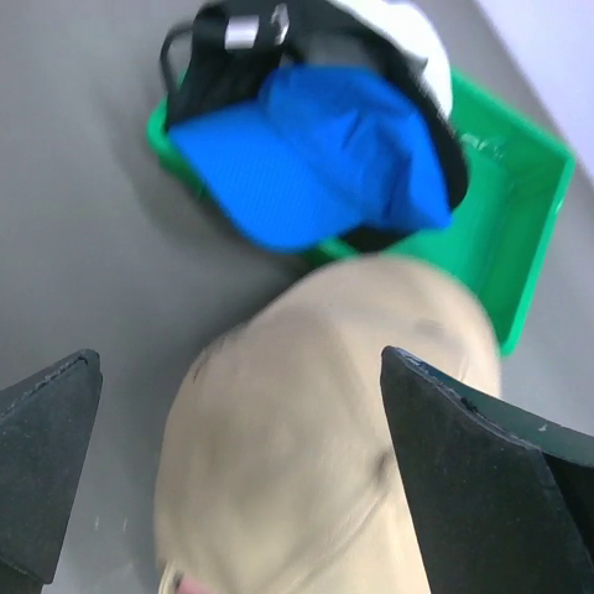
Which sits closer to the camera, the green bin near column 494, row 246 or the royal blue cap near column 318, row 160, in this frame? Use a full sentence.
Of the green bin near column 494, row 246 and the royal blue cap near column 318, row 160, the camera is closer to the royal blue cap.
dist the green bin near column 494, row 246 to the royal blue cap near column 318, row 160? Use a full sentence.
A straight line from the green bin near column 494, row 246 to the royal blue cap near column 318, row 160 would be 24.9 cm long.
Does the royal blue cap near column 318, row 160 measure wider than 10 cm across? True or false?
true
